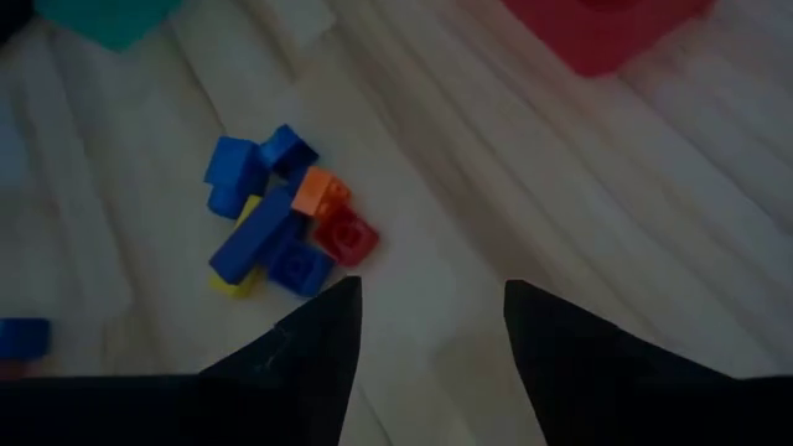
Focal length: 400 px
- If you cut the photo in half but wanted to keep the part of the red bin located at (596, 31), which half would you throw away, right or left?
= left
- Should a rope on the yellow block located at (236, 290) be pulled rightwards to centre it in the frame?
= yes
